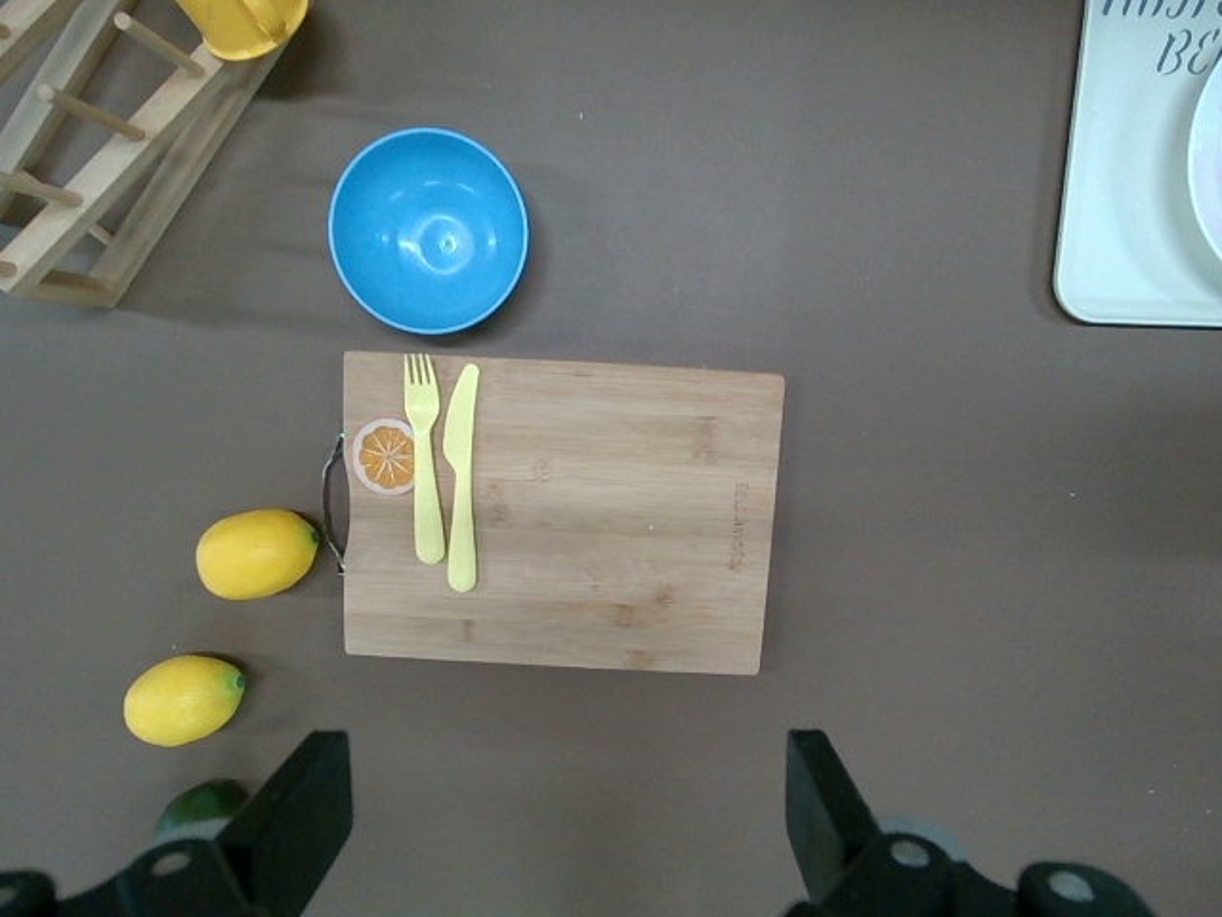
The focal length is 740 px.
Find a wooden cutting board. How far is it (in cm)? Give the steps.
Position in the image: (625, 478)
Endpoints: (350, 502), (772, 525)
Size in pixels = √((772 − 350)² + (525 − 502)²) = 423 px
Physical size ≈ 32.2 cm
Depth = focal length × physical size / size in pixels = 740 × 32.2 / 423 = 56.3 cm
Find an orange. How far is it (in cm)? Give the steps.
Position in the image: (384, 447)
Endpoints: (382, 419), (382, 493)
Size in pixels = 493 − 419 = 74 px
Physical size ≈ 5.6 cm
Depth = focal length × physical size / size in pixels = 740 × 5.6 / 74 = 56.0 cm
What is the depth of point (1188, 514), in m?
0.582
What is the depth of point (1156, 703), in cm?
60.3
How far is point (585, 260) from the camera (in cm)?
55.3
